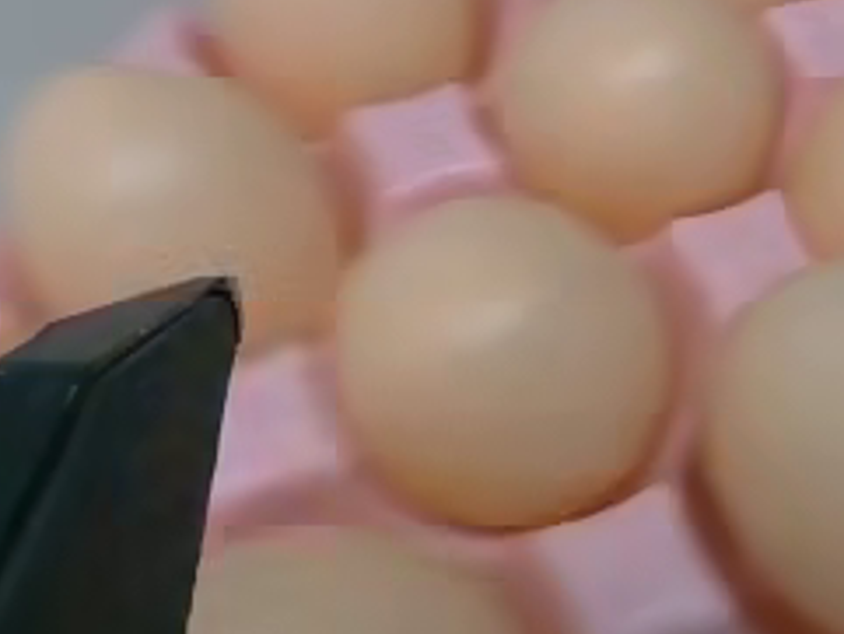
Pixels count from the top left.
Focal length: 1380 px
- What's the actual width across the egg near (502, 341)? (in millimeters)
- Roughly 39 mm
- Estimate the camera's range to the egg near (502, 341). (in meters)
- Roughly 0.150 m
